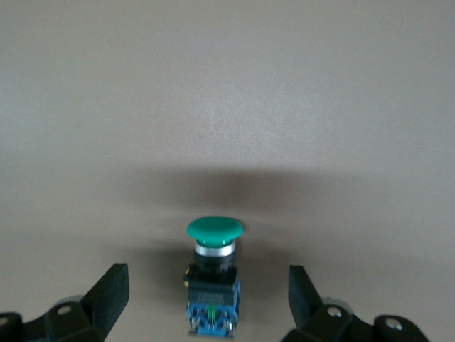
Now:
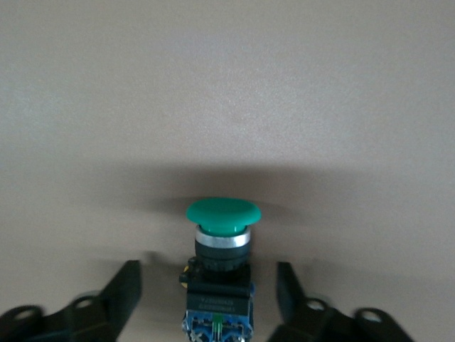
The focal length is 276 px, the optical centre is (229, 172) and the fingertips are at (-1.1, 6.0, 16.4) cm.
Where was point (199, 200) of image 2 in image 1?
[196, 218]
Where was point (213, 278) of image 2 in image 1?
[207, 278]
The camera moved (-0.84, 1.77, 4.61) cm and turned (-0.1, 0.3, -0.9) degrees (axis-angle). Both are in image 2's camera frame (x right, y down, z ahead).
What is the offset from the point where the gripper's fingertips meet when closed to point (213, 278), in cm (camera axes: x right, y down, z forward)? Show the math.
In image 1: (207, 278)
Lens distortion: small
Corrected for the turn = (207, 278) rotated by (0.1, -0.3, 0.9) degrees = (204, 277)
Disparity in x = 204 - 213 = -9 px, too small to triangulate
Estimated depth: about 14.0 cm
Right of the camera = (x - centre x) * depth / focal length = (213 - 229) * 14.0 / 276 = -0.8 cm
Down from the camera = (y - centre y) * depth / focal length = (278 - 172) * 14.0 / 276 = 5.4 cm
Offset = (right, down, depth) - fingertips = (-0.8, 5.4, 14.0) - (-1.1, 6.0, 16.4) = (0.3, -0.6, -2.4) cm
Would closing now pinch that exact spot? yes
